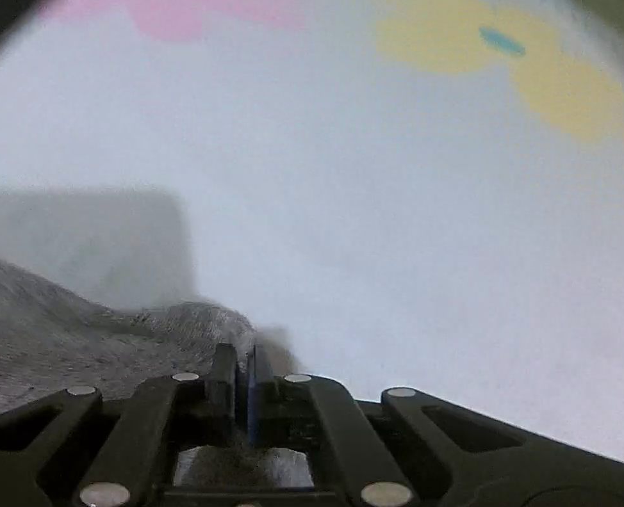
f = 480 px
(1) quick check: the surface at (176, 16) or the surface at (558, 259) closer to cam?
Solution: the surface at (558, 259)
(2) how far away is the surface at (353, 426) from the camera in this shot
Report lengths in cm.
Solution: about 8.2 centimetres
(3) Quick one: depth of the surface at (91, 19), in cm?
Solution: about 30.1 centimetres
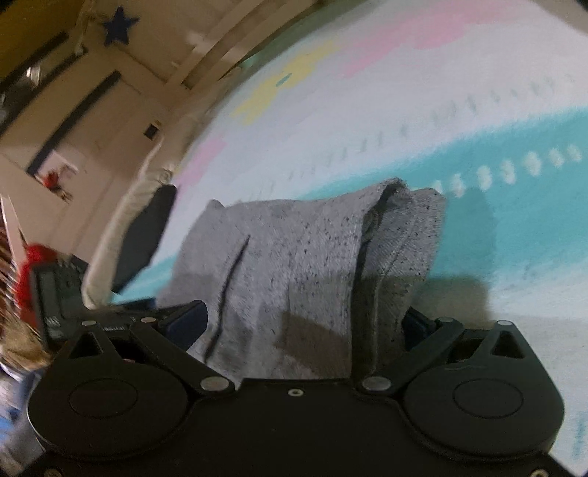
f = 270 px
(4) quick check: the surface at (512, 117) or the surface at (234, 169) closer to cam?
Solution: the surface at (512, 117)
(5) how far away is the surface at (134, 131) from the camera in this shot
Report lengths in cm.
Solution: about 111.9 centimetres
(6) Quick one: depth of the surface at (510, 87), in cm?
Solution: about 14.7 centimetres
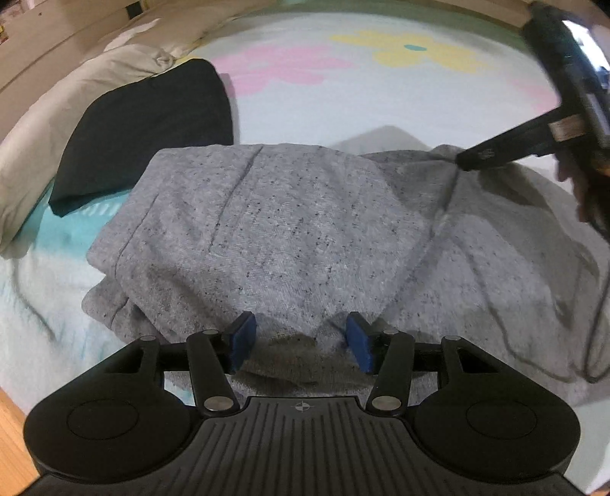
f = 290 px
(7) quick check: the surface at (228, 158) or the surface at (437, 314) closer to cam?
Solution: the surface at (437, 314)
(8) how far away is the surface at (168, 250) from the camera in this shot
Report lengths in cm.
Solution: about 16.1 centimetres
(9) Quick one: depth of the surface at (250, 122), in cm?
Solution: about 30.2 centimetres
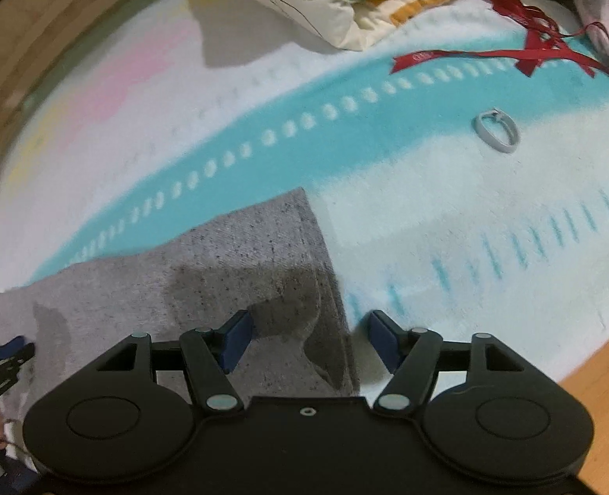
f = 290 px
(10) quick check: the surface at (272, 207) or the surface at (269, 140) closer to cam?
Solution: the surface at (272, 207)
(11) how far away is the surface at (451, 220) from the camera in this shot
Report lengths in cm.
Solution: about 16.6 centimetres
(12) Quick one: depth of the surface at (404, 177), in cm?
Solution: about 18.1 centimetres
